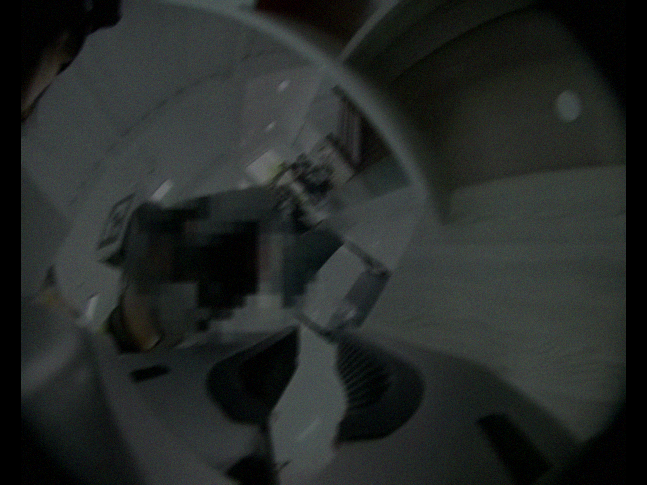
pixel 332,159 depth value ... 13.4 ft
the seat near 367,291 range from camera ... 2.3 ft
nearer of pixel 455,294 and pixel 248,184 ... Pixel 455,294
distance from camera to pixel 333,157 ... 13.2 ft
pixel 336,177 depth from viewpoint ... 14.3 ft
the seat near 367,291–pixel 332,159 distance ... 14.0 ft
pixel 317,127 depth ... 11.6 ft
